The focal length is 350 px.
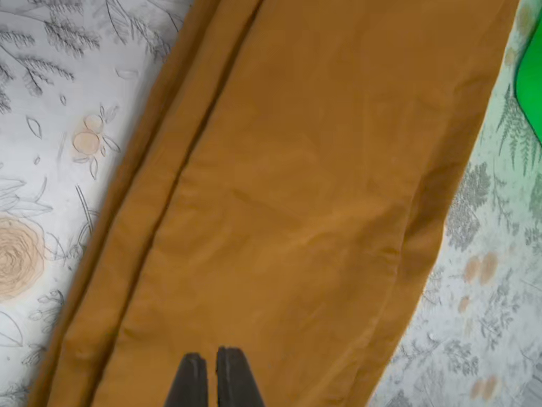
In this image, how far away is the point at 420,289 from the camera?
360 millimetres

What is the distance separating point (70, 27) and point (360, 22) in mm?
175

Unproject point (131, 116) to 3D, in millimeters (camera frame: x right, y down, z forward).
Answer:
(-74, -43, 174)

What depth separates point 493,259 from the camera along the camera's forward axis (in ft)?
1.627

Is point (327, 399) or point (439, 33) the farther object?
point (327, 399)

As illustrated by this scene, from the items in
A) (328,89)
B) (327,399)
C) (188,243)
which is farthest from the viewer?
(327,399)

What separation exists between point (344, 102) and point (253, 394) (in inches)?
7.70

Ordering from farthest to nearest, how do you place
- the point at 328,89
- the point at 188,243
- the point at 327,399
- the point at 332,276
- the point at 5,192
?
the point at 327,399 > the point at 332,276 > the point at 328,89 > the point at 188,243 > the point at 5,192

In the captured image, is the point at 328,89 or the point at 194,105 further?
the point at 328,89

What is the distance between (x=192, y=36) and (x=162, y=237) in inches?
4.07

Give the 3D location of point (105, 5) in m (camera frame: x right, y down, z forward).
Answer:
(-0.080, -0.090, 0.153)

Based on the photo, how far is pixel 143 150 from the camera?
0.178 m

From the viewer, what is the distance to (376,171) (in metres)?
0.283

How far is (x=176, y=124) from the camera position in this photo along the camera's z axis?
181mm

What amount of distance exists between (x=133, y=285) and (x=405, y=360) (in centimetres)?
32.8

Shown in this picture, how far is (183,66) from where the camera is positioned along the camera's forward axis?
0.584 feet

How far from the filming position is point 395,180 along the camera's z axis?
0.304 meters

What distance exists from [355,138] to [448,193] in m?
0.138

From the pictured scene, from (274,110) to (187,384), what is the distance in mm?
156

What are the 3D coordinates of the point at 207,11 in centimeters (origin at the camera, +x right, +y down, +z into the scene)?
(-3.4, -9.6, 17.8)

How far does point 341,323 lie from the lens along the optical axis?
0.993 ft

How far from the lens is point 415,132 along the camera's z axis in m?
0.306

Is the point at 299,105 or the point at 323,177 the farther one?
the point at 323,177
